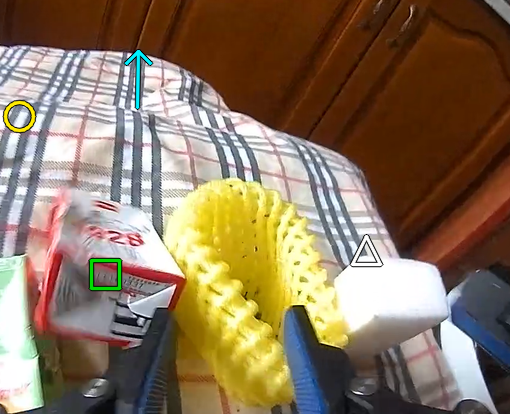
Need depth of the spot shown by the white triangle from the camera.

It's roughly 28.3 centimetres from the lens.

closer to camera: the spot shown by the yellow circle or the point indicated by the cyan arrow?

The spot shown by the yellow circle, it seems.

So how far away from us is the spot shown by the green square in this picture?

10.9 centimetres or so.

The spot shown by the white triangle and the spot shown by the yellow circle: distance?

Roughly 27.6 centimetres in a straight line.

